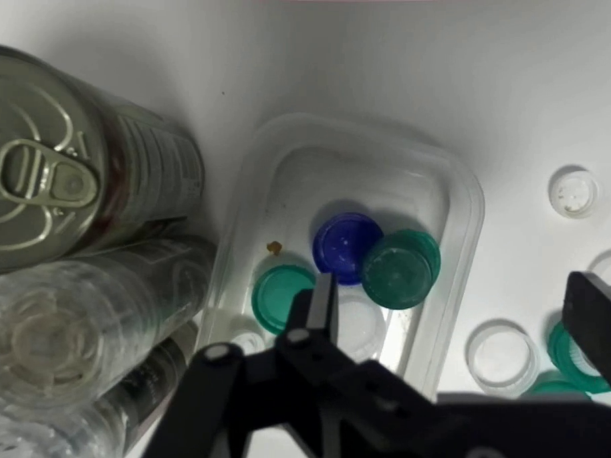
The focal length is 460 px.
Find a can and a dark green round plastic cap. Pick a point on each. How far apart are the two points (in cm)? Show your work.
Can: pixel (75, 171), depth ≈ 15.1 cm
Dark green round plastic cap: pixel (286, 279), depth ≈ 25.4 cm
Gap across the image ≈ 6.9 cm
Depth gap = 25.4 - 15.1 = 10.3 cm
Straight-line distance = sqrt(gap across the image^2 + depth gap^2) = sqrt(6.9^2 + 10.3^2) = 12.4 cm
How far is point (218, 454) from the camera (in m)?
0.085
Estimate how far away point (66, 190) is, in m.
0.151
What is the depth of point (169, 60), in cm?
25.1
